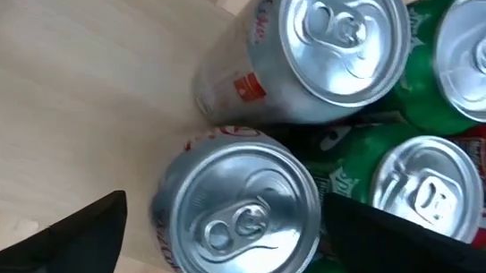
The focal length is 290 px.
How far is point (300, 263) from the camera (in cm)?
10.4
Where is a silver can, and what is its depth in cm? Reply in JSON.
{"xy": [236, 207], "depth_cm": 9.7}
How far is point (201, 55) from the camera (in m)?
0.22
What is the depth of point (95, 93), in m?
0.20
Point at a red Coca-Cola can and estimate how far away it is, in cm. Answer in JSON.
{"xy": [471, 140], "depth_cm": 14.4}
